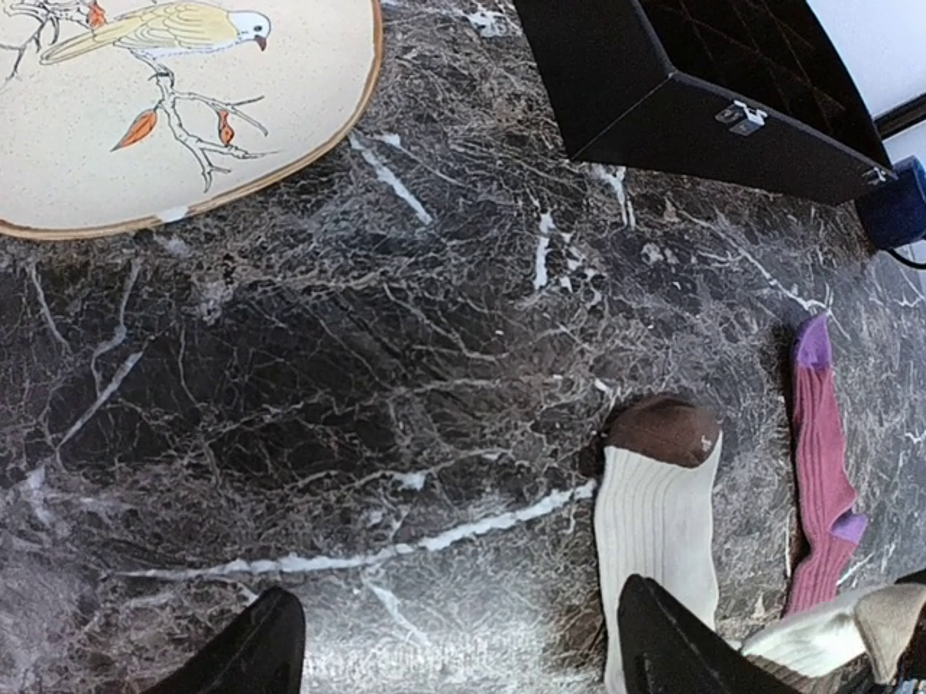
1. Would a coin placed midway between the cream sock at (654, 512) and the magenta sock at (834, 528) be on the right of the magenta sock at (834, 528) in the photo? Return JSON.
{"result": "no"}
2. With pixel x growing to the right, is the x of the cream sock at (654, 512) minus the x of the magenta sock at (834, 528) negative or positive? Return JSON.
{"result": "negative"}
